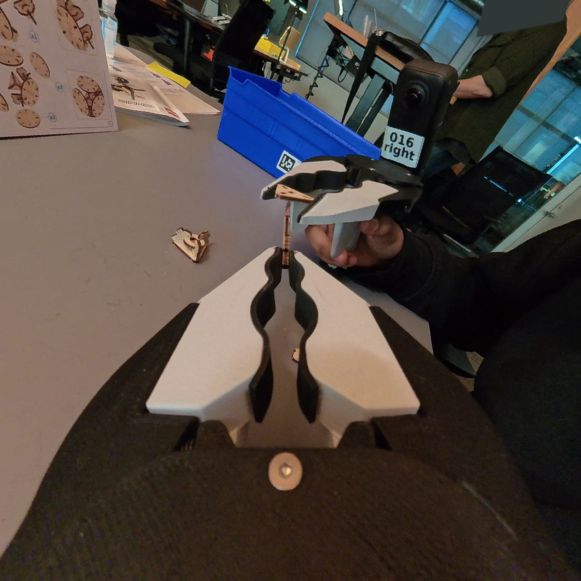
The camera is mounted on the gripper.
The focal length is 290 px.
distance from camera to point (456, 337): 15.1 inches
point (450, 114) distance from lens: 62.5 inches
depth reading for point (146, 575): 1.6 inches
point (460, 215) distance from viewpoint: 90.4 inches
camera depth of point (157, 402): 2.6 inches
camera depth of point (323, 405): 2.9 inches
